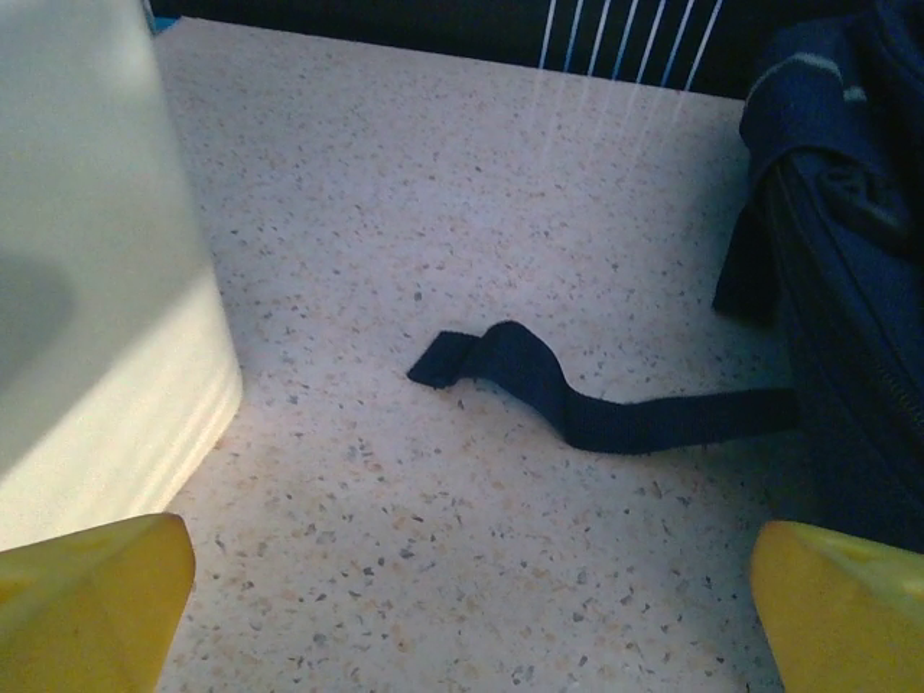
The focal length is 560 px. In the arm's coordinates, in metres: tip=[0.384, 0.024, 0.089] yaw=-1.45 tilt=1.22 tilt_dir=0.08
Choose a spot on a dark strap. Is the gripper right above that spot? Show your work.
Dark strap: pixel (578, 412)
Spot straight below the gripper: (439, 667)
Gap right in the picture: about 0.048 m
Gap up in the picture: about 0.086 m
Picture right, in the arm's axes = (cos(yaw), sin(yaw)) = (cos(-1.45), sin(-1.45)) = (0.121, -0.993)
Picture up, in the arm's axes = (-sin(yaw), cos(yaw)) = (0.993, 0.121)
Move = gap right * picture right + gap up * picture up = 0.048 * (0.121, -0.993) + 0.086 * (0.993, 0.121) = (0.091, -0.037) m
Target = tip + move = (0.384, 0.024) + (0.091, -0.037) = (0.475, -0.013) m
Distance to move = sqrt(0.091^2 + (-0.037)^2) = 0.098 m
Lined up (within 0.02 m)? 0.098 >= 0.02, so no
